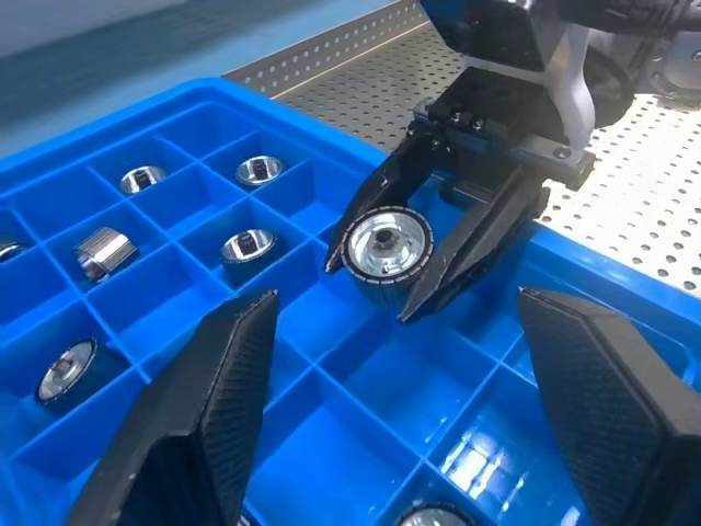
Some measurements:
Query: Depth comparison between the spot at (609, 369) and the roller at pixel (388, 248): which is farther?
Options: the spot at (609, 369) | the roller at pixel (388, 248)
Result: the roller at pixel (388, 248)
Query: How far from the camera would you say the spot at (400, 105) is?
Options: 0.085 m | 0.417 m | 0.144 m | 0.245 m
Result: 0.417 m
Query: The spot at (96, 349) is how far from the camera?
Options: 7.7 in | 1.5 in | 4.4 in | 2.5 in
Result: 7.7 in
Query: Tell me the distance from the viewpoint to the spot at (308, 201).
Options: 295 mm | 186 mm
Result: 295 mm
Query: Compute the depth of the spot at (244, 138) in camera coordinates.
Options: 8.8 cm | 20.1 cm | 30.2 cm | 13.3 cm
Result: 30.2 cm
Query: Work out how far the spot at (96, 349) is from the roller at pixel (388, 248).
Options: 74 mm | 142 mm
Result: 142 mm
